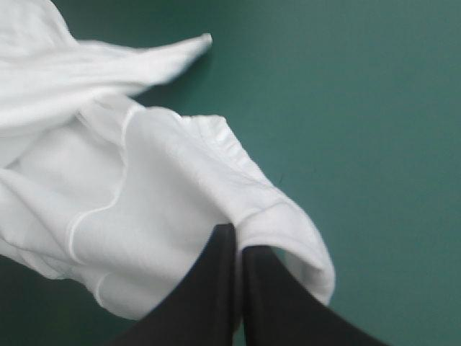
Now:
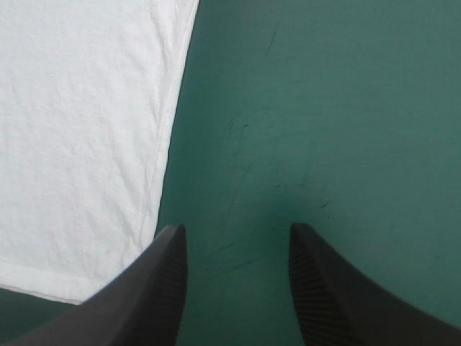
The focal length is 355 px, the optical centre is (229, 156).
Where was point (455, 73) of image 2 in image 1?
[419, 228]
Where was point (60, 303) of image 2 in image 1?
out of view
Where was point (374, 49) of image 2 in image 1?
[357, 199]
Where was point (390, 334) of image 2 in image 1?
on the gripper
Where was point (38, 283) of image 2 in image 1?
out of view
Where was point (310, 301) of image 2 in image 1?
on the gripper
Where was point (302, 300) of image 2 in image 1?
on the gripper
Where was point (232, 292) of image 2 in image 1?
out of view
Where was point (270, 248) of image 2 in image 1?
out of view
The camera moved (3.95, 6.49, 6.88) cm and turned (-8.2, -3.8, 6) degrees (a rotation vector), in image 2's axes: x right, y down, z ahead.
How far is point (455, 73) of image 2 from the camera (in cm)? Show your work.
Match in image 1: (419, 228)
Lens distortion: small
With the camera's turn undone = (419, 228) rotated by (8.2, 3.8, -6) degrees = (451, 156)
Disparity in y = 156 - 73 = 83 px
Pixels from centre = 156 - 156 = 0 px
Depth = (focal length × move down - pixels from centre × move ahead) / disparity = (355 × 6.49 - 0 × 6.88) / 83 = (2303.95 - 0) / 83 = 2303.95 / 83 = 27.8 cm
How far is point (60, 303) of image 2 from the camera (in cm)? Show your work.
Match in image 1: out of view, so can't triangulate
Depth ≈ 31.2 cm
